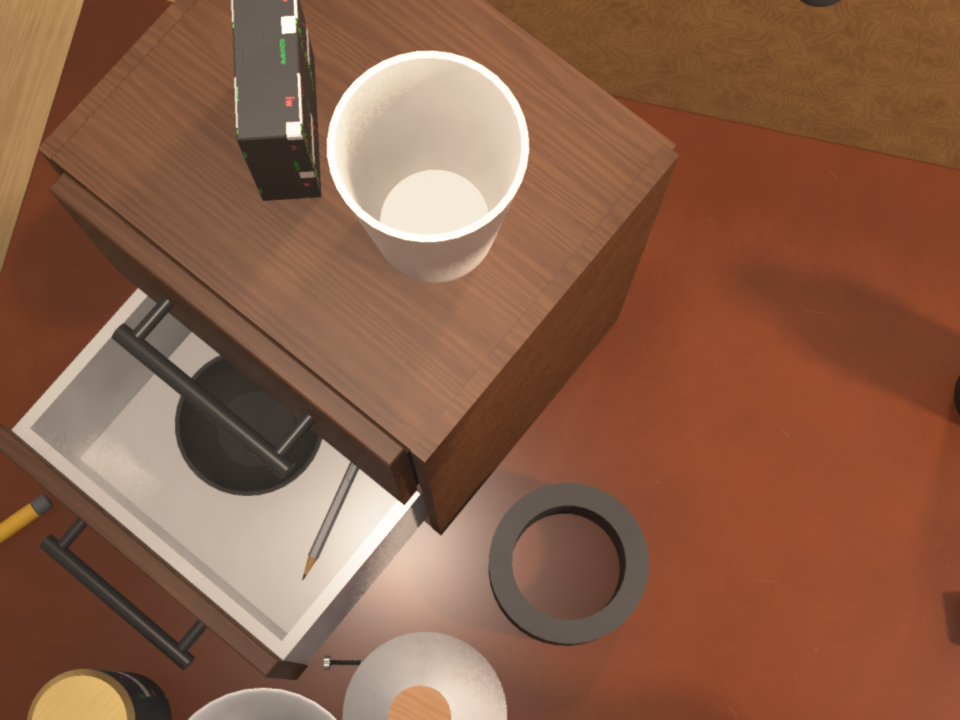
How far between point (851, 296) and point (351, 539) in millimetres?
400

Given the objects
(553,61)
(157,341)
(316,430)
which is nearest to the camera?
(553,61)

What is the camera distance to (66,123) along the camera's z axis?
0.77 m

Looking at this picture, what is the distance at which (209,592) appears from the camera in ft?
3.03

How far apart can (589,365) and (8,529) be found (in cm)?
42.3

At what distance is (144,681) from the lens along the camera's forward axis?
101.0cm

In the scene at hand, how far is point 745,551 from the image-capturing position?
1065 millimetres

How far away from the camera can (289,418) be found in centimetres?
106.9

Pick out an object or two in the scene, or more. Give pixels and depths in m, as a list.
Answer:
- pencil (331, 517): 1.051 m
- bolt (338, 662): 1.042 m

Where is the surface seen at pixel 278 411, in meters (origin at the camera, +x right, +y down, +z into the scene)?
(-0.141, 0.036, 1.070)

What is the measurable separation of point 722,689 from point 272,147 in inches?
21.49

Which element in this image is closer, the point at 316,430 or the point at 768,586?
the point at 316,430

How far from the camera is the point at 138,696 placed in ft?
3.13

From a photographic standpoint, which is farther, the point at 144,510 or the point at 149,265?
the point at 144,510

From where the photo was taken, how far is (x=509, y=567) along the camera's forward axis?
1.01m

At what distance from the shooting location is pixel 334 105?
77.2cm

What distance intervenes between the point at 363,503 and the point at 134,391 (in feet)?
0.59

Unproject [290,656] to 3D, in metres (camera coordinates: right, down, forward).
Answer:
(-0.116, 0.182, 0.934)
